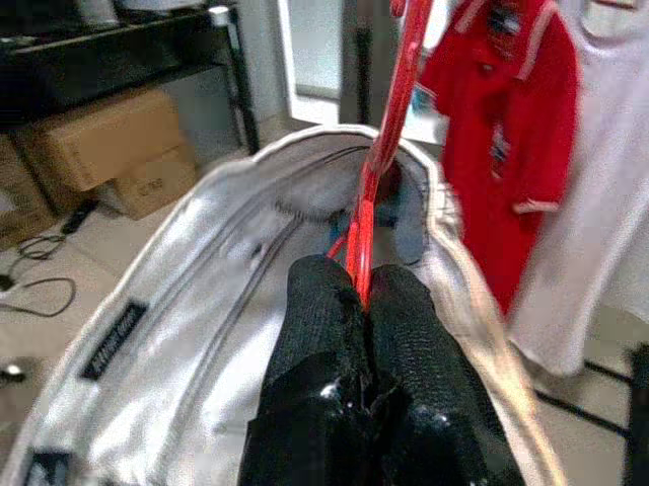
How far does the camera sit from point 308,132?
A: 9.4 centimetres
B: 16.5 centimetres
C: 28.8 centimetres
B
In three-dimensional space, how far apart are point 522,277 and point 308,132?
A: 216.3 centimetres
B: 367.8 centimetres
C: 74.8 centimetres
D: 127.2 centimetres
C
Work out how far point 422,84 is from the camera's viewpoint.
A: 46.9 centimetres
B: 87.8 centimetres
C: 25.1 centimetres
D: 164.3 centimetres
B
Where along the depth axis is point 639,89, counting from the camera?
A: 23.8 centimetres
B: 50.8 centimetres
B
Report the point-to-point distance between point 493,115 and point 422,84.
A: 24.5 centimetres
B: 2.4 centimetres
C: 5.2 centimetres
D: 11.3 centimetres
A
In terms of depth, which comes first from the camera: point 493,115 or point 522,277?
A: point 522,277
B: point 493,115
B
Can you estimate how far point 182,256 is from point 447,264?
A: 7.2 centimetres
B: 38.6 centimetres
C: 12.6 centimetres
D: 22.0 centimetres
C
Tell me how far into the scene point 447,264 sits, measured from the camera.
A: 11.9 centimetres
B: 18.6 centimetres
C: 29.0 centimetres
D: 7.7 centimetres
A
